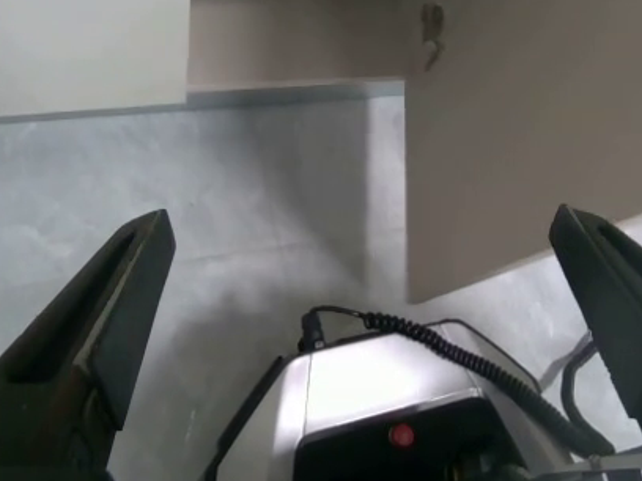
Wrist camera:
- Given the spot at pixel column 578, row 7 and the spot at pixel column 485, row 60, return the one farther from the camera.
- the spot at pixel column 485, row 60
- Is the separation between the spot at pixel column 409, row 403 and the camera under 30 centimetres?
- no
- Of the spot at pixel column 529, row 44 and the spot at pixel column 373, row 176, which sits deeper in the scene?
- the spot at pixel column 373, row 176
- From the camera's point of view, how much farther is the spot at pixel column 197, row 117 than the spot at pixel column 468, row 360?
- approximately 24.6 centimetres
